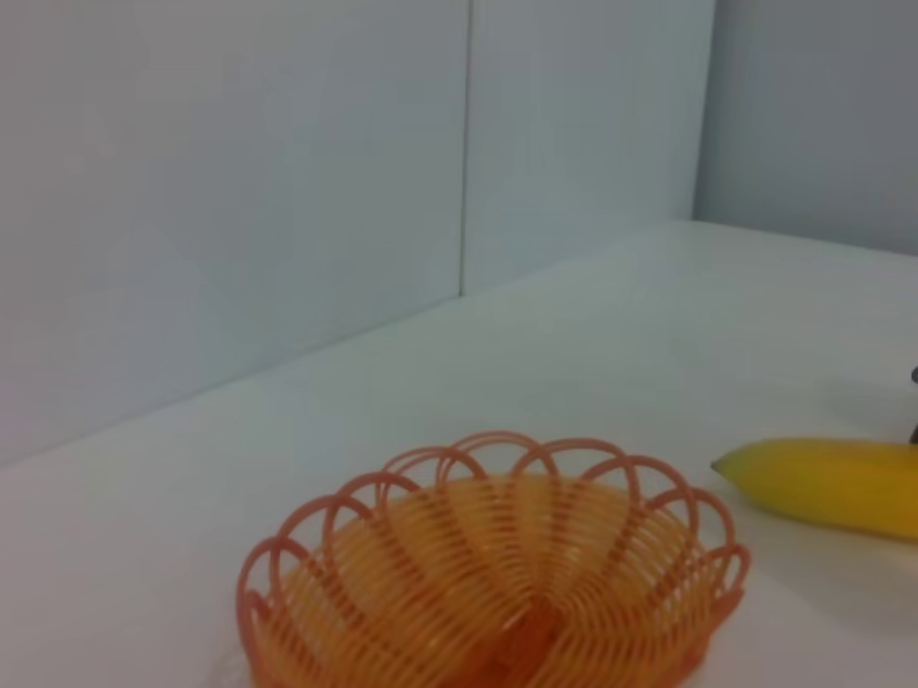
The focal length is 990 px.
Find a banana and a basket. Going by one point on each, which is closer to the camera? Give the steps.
Banana: at (814, 480), depth ~ 40.0 cm
Basket: at (539, 594), depth ~ 34.2 cm
Comparison: 34.2 < 40.0
Answer: basket
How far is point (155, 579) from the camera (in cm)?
37.3
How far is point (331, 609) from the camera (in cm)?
31.3
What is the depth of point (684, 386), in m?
0.553
